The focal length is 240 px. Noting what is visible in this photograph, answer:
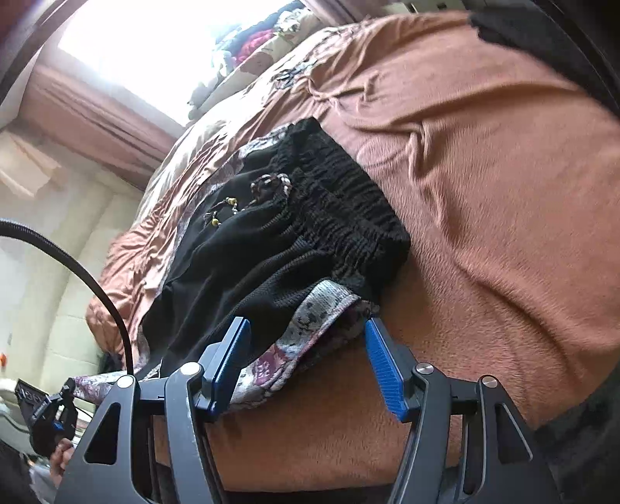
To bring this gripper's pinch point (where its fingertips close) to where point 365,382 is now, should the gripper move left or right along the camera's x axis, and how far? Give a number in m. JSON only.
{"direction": "right", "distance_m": 0.029}

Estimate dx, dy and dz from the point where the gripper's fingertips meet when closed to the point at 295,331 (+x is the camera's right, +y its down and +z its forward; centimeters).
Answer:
(-0.8, 0.1, 0.2)

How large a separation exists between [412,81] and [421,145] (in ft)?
0.44

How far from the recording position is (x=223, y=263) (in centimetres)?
23.9

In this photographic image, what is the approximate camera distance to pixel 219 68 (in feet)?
3.36

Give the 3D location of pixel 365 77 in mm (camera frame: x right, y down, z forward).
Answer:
(87, -280, 290)

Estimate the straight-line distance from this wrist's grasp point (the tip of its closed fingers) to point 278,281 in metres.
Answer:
0.04

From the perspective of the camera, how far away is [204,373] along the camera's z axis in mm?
74

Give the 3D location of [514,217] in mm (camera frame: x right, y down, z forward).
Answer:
(112, -24, 97)

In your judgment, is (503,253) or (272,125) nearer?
(503,253)

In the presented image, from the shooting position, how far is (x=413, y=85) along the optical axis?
0.21 meters

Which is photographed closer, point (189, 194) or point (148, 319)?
point (148, 319)

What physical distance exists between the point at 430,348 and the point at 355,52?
0.49m

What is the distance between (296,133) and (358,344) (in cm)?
23.5

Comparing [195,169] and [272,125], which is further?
[195,169]

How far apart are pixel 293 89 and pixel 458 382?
20.79 inches

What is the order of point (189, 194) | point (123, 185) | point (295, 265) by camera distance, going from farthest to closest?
point (123, 185) → point (189, 194) → point (295, 265)

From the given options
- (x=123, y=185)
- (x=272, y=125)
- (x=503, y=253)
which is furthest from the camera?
(x=123, y=185)

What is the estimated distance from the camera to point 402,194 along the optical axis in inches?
6.24

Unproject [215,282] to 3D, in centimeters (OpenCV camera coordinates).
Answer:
(-9.5, 2.0, 24.1)

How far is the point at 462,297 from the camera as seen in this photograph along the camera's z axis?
4.11 inches

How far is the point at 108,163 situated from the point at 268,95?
1421 mm

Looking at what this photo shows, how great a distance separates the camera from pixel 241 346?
0.332ft

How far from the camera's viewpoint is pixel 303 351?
123mm

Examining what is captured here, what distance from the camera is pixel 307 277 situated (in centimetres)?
14.7

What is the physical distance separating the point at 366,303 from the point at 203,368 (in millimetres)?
79

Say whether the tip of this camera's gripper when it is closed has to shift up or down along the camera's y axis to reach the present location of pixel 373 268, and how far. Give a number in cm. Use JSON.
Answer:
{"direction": "up", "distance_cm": 3.4}
